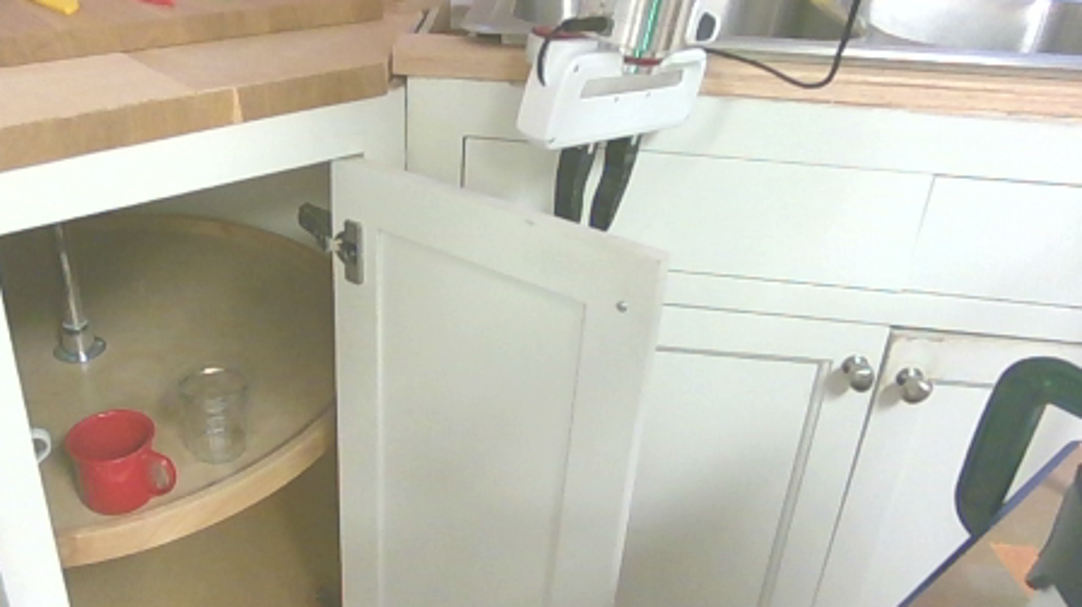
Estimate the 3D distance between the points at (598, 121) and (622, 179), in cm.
9.0
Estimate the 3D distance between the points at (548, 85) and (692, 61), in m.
0.171
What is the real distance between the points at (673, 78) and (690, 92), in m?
0.031
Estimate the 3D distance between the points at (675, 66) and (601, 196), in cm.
12.5
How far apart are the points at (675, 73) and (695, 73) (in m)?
0.022
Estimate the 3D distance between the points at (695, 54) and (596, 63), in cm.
12.1
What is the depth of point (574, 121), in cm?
71.3
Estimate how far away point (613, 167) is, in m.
0.805
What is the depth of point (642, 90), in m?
0.758
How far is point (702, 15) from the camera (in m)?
0.742
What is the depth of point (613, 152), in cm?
80.2
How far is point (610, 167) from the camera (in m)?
0.807
